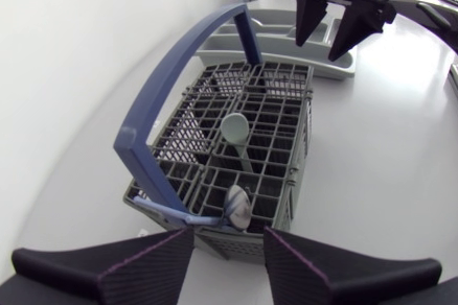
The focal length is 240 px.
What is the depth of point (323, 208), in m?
0.282
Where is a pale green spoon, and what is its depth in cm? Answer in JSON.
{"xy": [234, 127], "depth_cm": 20.2}
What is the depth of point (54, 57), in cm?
41.4
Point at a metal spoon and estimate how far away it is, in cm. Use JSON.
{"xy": [237, 204], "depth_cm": 15.6}
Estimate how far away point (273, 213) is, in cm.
17.9
